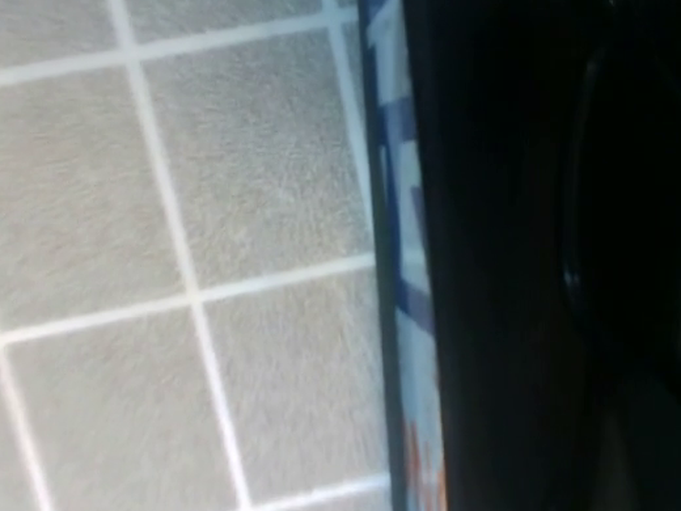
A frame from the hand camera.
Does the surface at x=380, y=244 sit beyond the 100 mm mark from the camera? yes
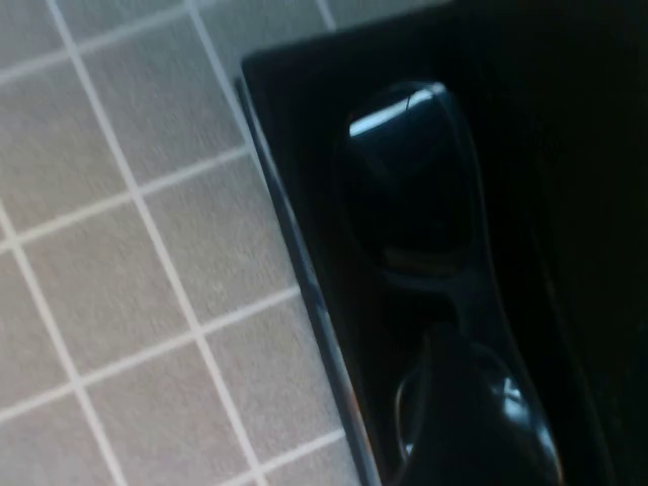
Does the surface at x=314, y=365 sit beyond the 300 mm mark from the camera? no
